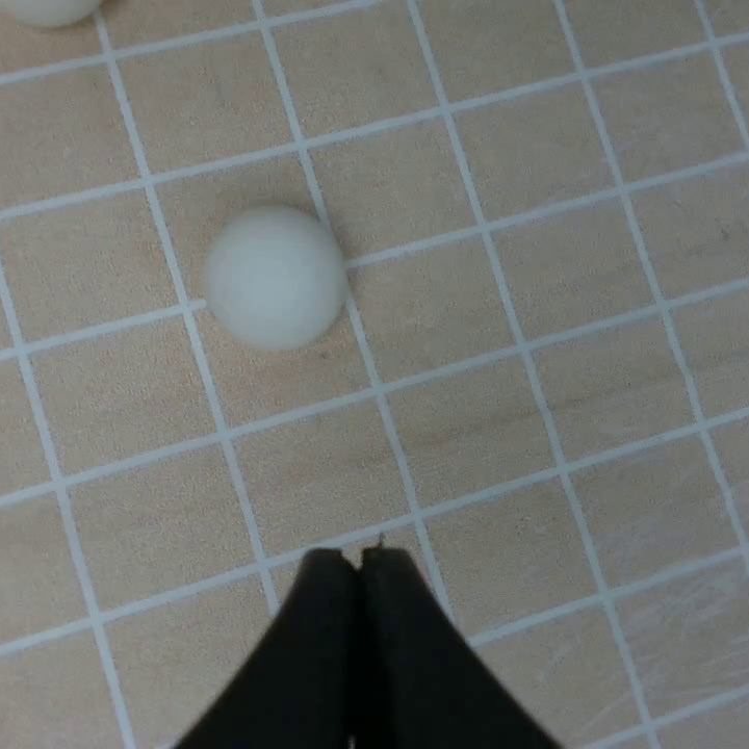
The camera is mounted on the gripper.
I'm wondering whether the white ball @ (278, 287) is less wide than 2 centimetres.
no

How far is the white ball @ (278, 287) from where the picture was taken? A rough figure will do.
Somewhere near 25 centimetres.

